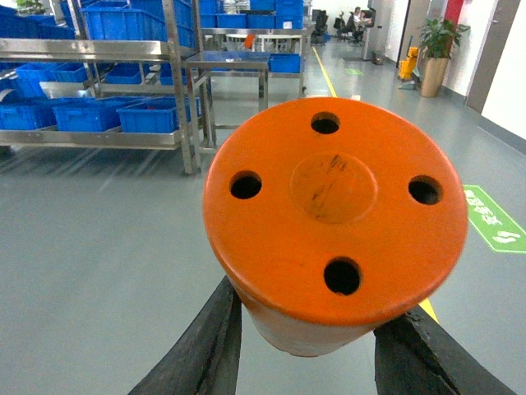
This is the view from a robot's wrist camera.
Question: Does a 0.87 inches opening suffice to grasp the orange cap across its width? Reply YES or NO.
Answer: NO.

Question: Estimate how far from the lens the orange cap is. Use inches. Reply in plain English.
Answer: In this image, the depth of the orange cap is roughly 2.6 inches.

